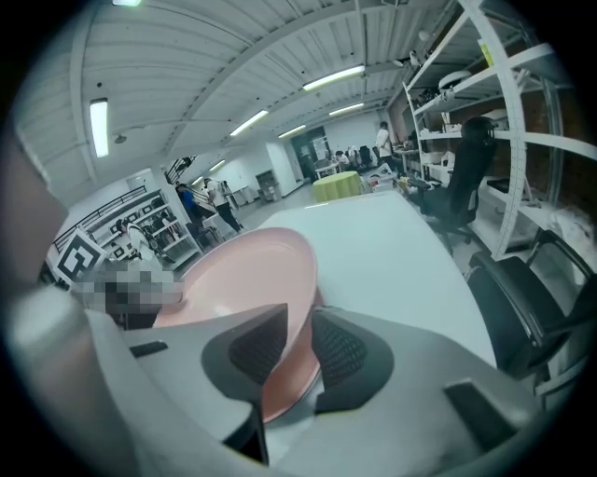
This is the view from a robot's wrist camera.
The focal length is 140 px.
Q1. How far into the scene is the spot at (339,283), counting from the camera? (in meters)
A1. It's roughly 0.226m from the lens.

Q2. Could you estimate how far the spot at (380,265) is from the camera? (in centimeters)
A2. The spot at (380,265) sits about 22.8cm away.

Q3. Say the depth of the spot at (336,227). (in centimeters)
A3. Around 40.0cm.

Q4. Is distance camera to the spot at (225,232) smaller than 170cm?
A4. No.

